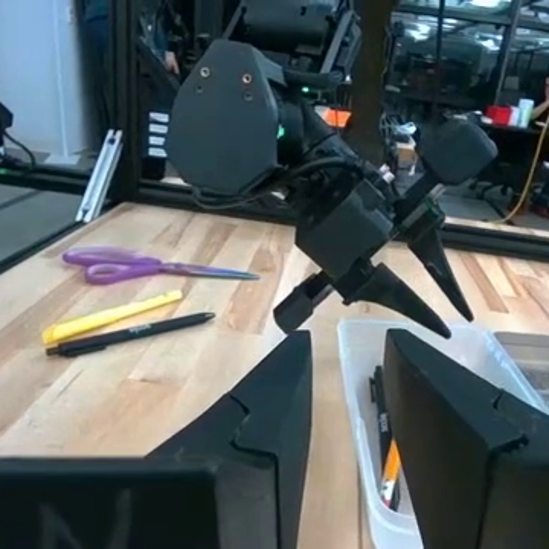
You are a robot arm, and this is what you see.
Query: Where does the yellow highlighter sit laterally compared with the fingertips? (in centimetres) Tell me briefly.
Result: I'd say 19.8cm to the left.
Query: The yellow highlighter: still ahead of the fingertips after they advance 47cm in the direction they face?
Result: no
